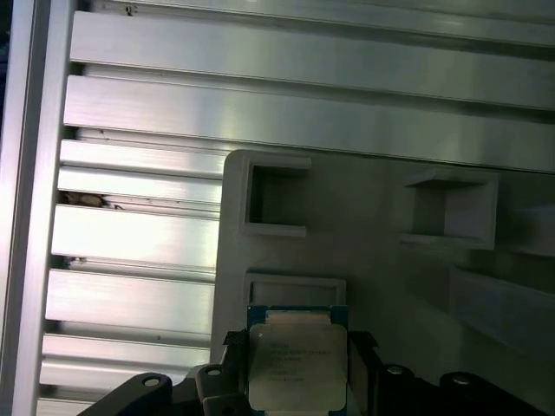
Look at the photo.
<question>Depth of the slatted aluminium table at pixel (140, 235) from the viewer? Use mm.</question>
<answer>About 210 millimeters from the camera.</answer>
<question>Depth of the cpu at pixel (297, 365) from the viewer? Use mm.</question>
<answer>About 143 millimeters from the camera.</answer>
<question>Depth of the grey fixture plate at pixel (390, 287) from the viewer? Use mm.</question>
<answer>About 206 millimeters from the camera.</answer>
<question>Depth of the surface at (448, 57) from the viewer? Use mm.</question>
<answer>About 213 millimeters from the camera.</answer>
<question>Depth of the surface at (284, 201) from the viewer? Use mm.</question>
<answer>About 205 millimeters from the camera.</answer>
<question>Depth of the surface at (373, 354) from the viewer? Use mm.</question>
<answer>About 123 millimeters from the camera.</answer>
